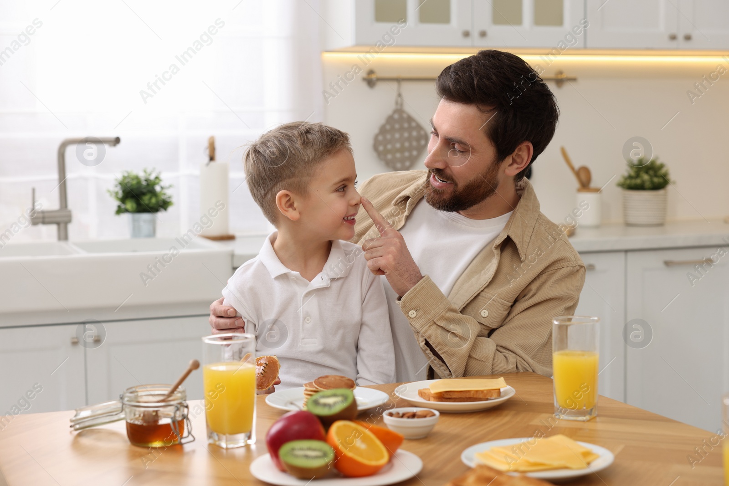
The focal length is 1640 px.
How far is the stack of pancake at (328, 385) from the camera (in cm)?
212.1
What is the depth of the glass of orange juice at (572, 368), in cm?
213.9
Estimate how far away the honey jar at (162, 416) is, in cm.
202.3
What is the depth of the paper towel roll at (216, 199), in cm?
419.9
